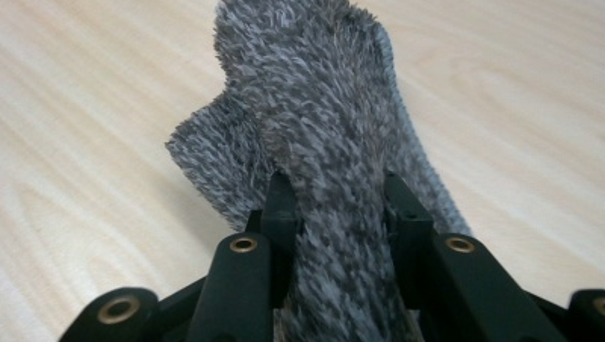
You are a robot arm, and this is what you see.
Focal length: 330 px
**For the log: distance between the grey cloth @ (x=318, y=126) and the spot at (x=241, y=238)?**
3.3 centimeters

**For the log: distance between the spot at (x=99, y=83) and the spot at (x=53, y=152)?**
4.1 centimeters

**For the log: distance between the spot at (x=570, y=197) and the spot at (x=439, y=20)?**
12.3 centimeters

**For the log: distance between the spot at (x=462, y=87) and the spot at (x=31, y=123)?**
21.9 centimeters

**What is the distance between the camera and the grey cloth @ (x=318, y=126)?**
8.4 centimeters

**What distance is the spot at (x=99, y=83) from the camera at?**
16.8 centimeters

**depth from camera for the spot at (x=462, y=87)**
17.7 centimeters

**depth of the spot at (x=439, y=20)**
20.0 centimeters

